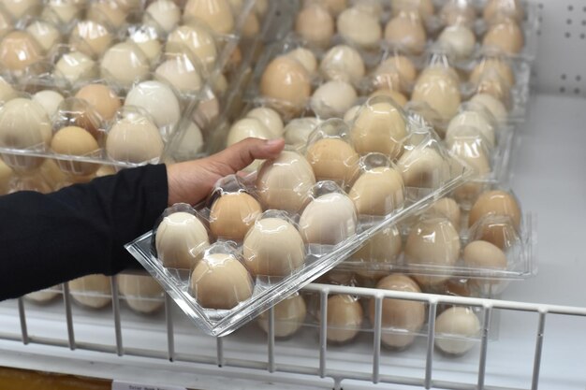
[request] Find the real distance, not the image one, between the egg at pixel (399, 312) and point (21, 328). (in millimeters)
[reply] Around 296 mm
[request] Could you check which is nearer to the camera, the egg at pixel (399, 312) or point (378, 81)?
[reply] The egg at pixel (399, 312)
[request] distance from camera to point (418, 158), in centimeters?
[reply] Around 113.1 cm
